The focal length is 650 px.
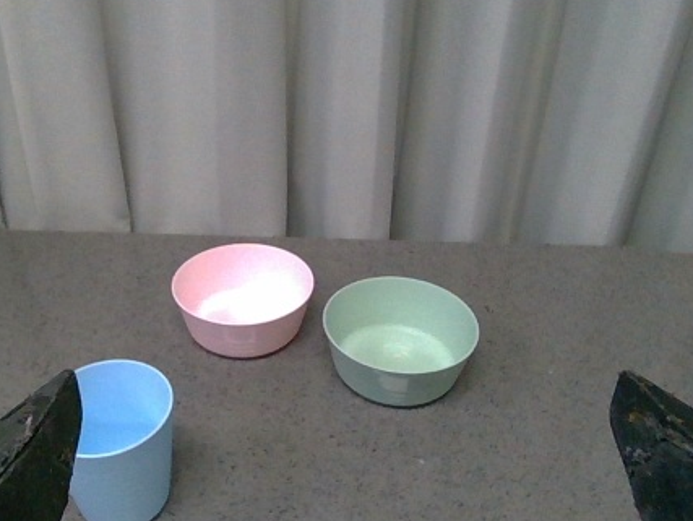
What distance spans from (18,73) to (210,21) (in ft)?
0.616

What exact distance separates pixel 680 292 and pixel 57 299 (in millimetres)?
590

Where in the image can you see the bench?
(409, 513)

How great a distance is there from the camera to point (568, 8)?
0.635 metres

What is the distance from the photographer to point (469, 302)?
615 millimetres

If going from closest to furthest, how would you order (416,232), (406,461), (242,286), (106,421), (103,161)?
(106,421) → (406,461) → (242,286) → (103,161) → (416,232)

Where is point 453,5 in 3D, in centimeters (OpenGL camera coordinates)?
(10.0, 24.1, -61.6)

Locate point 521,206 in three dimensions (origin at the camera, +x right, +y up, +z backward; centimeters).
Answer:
(19.6, 6.1, -75.2)

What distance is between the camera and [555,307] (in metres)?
0.616

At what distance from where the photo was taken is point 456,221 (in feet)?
2.368

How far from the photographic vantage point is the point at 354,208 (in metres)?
0.693

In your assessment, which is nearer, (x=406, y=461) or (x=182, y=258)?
(x=406, y=461)

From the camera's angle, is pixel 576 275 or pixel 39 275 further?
pixel 576 275

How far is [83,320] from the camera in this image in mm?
555

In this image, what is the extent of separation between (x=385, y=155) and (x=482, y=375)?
248mm

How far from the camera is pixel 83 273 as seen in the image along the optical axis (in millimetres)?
616

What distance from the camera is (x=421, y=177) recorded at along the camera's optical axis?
27.93 inches

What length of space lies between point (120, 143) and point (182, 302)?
214 mm
